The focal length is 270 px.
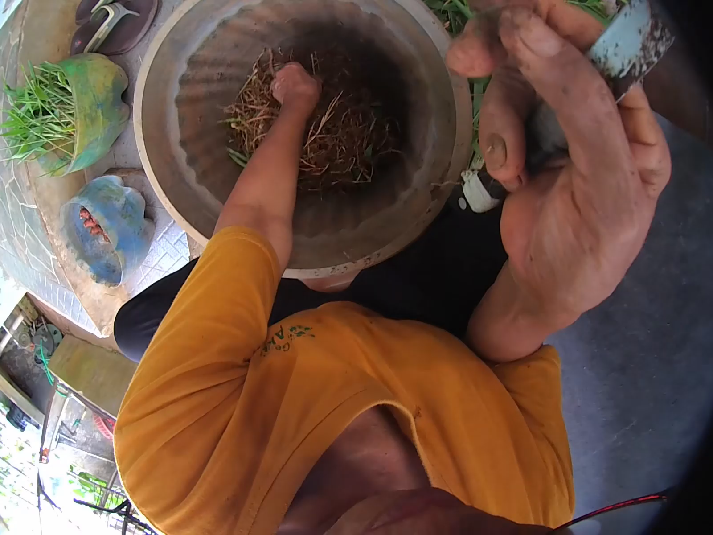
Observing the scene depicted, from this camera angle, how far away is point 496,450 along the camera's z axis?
146 millimetres

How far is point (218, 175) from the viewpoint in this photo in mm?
386

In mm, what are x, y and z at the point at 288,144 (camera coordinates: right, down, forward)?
(-80, -151, 305)

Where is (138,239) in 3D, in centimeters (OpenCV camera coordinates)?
(-43.7, -5.5, 42.2)

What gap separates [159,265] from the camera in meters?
0.586

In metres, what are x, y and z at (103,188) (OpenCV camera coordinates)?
(-0.494, -0.157, 0.350)

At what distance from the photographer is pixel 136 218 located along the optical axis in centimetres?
40.9

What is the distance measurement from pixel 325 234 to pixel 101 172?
22.62 inches

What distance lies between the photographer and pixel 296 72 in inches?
13.44

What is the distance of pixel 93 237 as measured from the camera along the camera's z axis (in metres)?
0.451

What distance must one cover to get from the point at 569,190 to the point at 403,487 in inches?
8.71

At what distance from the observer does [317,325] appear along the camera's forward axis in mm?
235

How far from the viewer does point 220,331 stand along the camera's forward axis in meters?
0.163

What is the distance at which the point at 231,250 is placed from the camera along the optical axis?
21.0 cm
